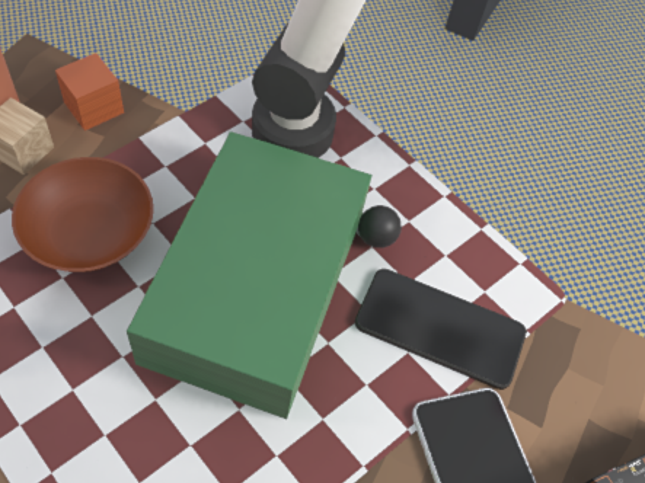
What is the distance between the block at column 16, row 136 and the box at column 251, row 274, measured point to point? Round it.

That's roughly 11 in.

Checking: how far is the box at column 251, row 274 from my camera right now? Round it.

The camera is 23 in from the box at column 251, row 274.

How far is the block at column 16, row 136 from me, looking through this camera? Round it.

Maybe 26 in.

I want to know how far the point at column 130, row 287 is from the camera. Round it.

It's roughly 25 in from the lens.

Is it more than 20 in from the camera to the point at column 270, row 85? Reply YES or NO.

YES

